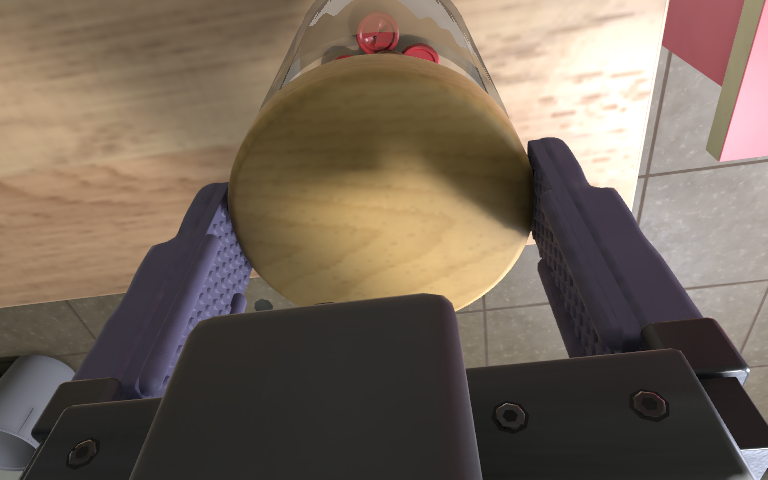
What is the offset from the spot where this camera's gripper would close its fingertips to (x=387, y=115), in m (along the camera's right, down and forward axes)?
(0.001, -0.018, -0.033)

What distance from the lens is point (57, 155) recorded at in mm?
288

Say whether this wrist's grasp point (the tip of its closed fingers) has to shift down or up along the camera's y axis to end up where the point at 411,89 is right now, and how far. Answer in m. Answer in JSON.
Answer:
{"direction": "up", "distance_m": 0.024}

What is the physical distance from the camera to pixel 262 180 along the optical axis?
137 mm

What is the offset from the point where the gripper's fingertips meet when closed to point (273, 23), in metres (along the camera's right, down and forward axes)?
(-0.053, -0.093, 0.086)

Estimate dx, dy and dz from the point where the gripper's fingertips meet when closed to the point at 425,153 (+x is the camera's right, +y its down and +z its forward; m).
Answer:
(0.012, -0.010, -0.026)

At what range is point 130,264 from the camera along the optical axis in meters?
0.339

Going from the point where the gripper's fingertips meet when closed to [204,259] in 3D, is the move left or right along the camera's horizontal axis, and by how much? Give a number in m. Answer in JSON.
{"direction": "left", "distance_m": 0.044}

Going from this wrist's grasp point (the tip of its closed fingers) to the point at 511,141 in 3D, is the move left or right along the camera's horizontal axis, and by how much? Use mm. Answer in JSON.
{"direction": "right", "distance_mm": 34}

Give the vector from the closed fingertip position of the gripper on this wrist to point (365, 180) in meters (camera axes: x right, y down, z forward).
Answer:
(-0.004, -0.003, -0.021)

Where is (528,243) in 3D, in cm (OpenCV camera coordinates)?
(9.5, 0.2, 32.7)

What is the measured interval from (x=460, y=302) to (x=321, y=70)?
0.279ft

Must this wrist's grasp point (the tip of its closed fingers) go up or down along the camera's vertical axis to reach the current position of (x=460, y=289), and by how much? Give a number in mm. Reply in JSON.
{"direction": "down", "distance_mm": 29}

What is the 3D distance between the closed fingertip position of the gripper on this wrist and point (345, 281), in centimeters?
2.9

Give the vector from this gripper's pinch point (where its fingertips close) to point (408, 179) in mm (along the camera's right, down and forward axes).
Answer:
(7, -4, -21)

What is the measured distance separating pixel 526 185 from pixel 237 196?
0.080 meters

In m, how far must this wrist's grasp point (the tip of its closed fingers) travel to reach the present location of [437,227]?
0.022

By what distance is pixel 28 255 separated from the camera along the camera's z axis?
0.334m

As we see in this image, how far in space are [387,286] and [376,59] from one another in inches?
2.75

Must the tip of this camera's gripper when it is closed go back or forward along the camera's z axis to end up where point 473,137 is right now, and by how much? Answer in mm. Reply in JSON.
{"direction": "back", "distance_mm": 29}
